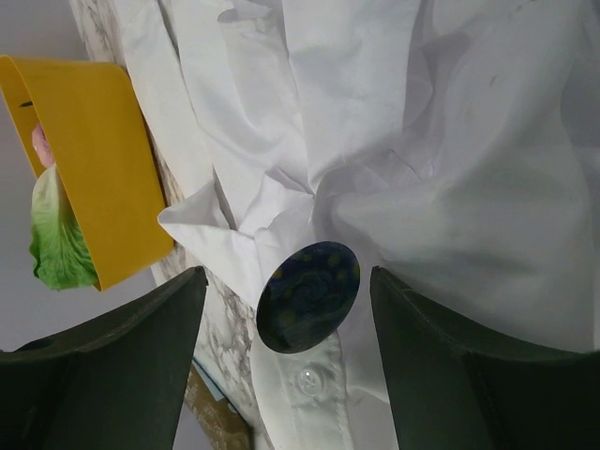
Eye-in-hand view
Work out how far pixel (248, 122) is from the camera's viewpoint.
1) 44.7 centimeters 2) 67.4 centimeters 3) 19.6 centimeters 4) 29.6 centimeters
4)
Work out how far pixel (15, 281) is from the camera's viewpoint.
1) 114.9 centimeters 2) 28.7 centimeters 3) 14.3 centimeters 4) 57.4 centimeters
4)
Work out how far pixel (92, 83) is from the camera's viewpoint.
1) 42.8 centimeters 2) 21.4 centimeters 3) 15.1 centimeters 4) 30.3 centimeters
1)
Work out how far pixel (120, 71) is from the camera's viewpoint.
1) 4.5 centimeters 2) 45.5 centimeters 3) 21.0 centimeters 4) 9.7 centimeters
2)
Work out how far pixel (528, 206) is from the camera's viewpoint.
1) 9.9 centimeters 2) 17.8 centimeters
1)
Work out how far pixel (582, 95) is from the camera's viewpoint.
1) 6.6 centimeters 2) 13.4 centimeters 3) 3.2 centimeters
2)
